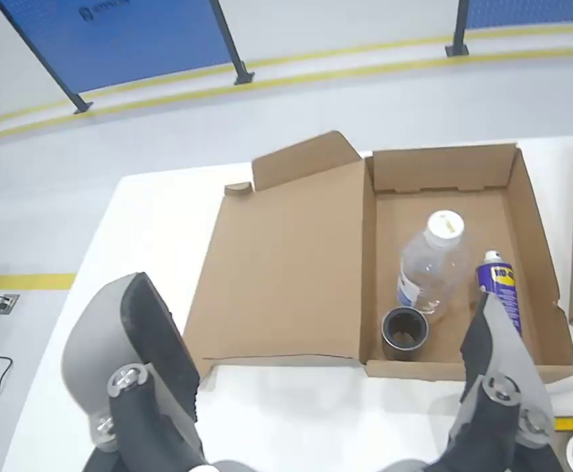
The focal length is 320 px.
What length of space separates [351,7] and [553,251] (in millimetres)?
2224

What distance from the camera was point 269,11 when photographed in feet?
7.181

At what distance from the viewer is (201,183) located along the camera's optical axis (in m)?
0.661

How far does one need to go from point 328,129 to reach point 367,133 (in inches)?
9.23

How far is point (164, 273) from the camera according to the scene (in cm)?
55.5

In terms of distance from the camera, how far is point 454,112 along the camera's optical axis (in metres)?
1.758

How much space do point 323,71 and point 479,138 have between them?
118.5 centimetres

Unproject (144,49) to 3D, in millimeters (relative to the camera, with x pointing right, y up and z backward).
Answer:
(-1028, 1353, -2554)

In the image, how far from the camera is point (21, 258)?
6.476 ft

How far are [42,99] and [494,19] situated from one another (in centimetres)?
357.3

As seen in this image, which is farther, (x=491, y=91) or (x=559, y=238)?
(x=491, y=91)

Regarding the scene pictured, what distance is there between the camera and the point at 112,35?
248.9 cm

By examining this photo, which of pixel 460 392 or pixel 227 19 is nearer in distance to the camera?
pixel 460 392

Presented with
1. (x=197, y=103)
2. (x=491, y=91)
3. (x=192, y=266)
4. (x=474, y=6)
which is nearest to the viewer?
(x=192, y=266)

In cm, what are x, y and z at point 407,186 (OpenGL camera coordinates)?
(19.1, 7.9, -50.4)

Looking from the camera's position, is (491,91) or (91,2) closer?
(491,91)

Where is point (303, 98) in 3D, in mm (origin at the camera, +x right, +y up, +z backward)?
(115, 887, -2185)

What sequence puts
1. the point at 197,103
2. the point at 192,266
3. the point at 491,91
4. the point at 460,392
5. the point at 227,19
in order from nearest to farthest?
1. the point at 460,392
2. the point at 192,266
3. the point at 491,91
4. the point at 227,19
5. the point at 197,103

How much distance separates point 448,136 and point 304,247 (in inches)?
61.45

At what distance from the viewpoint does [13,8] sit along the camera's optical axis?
93.25 inches

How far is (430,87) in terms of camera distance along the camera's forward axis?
1.935m

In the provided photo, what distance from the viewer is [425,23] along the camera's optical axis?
208.2cm

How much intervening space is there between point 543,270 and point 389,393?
0.235m
